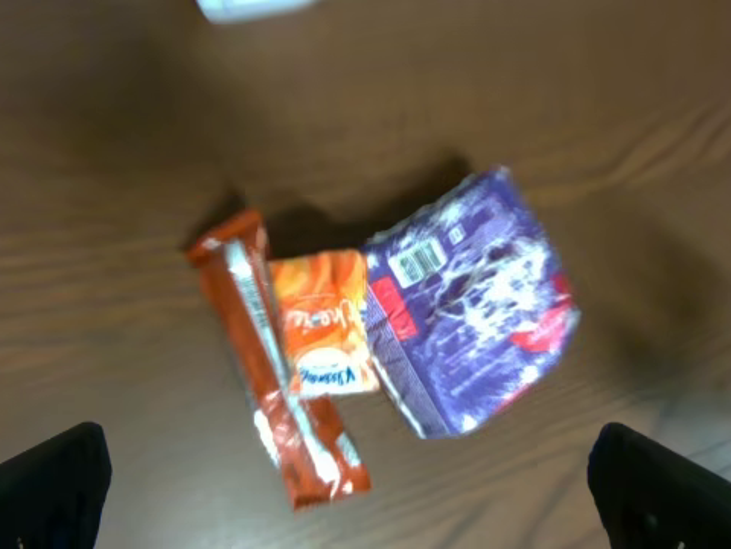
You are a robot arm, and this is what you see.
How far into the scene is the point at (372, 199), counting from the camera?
The depth is 33.8 cm.
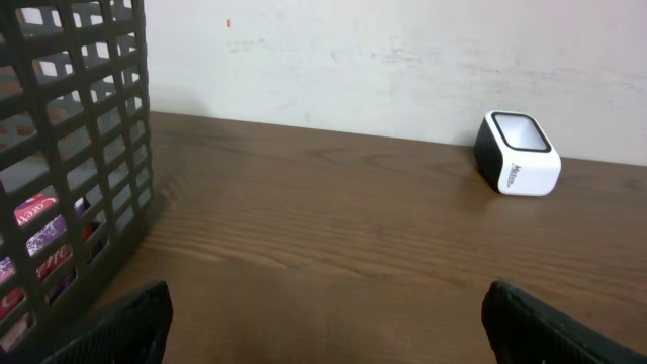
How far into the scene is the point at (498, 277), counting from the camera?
The depth is 33.5 cm.
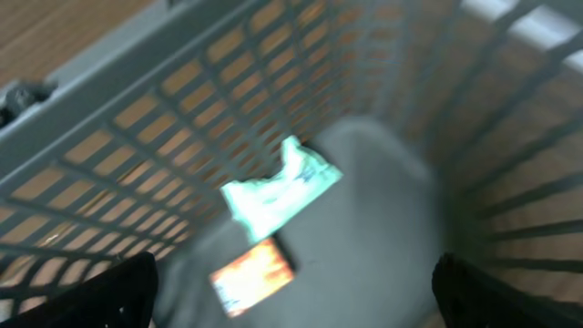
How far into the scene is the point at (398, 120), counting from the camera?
The depth is 34.4 cm.
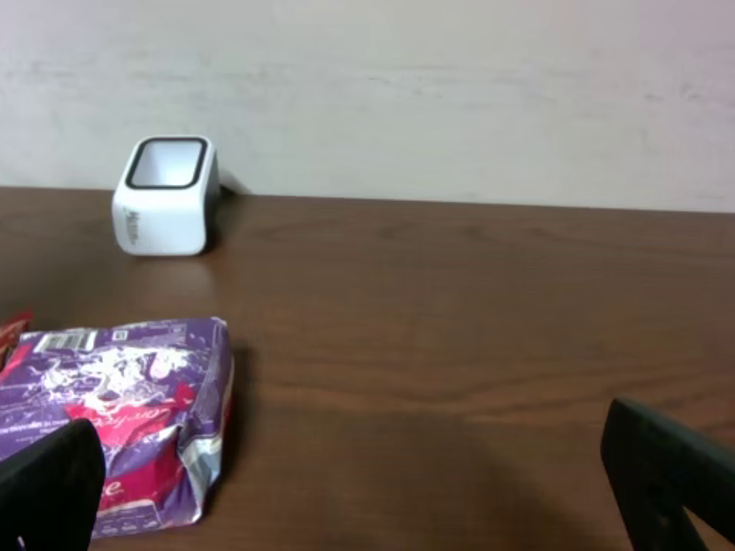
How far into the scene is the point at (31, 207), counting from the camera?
The depth is 56.2 cm.
